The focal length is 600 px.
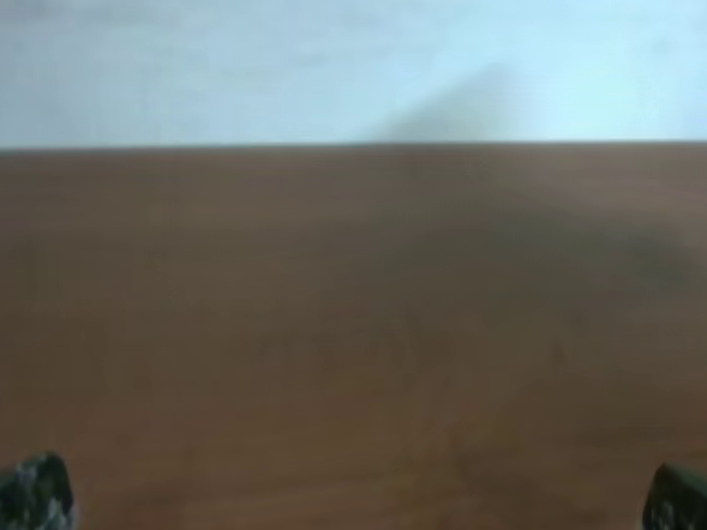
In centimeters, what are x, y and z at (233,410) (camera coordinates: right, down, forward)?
(-6.1, 7.4, 30.6)

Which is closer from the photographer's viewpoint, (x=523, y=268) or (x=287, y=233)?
(x=523, y=268)

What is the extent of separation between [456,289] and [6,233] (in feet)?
1.076

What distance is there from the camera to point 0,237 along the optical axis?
44.1 cm

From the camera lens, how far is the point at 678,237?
0.468 meters

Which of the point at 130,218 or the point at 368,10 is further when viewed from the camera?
the point at 368,10

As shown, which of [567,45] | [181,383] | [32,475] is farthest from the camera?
[567,45]

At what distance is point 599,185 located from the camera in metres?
0.541

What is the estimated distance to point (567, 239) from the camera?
18.13 inches

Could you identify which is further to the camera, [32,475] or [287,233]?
[287,233]

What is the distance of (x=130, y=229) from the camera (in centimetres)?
45.3

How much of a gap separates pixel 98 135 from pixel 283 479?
0.421 m

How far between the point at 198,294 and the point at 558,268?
9.82 inches

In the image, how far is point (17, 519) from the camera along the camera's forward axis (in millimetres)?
80

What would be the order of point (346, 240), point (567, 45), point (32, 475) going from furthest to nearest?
point (567, 45) → point (346, 240) → point (32, 475)

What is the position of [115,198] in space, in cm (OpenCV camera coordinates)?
(-19.4, -5.4, 49.4)

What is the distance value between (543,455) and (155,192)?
367 millimetres

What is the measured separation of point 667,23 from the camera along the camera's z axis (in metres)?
0.566

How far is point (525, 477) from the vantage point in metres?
0.276

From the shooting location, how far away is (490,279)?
41.2 centimetres

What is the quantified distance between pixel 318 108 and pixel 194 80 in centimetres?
11.5

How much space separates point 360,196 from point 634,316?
234 millimetres

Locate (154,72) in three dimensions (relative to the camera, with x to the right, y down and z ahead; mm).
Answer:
(-177, -171, 542)
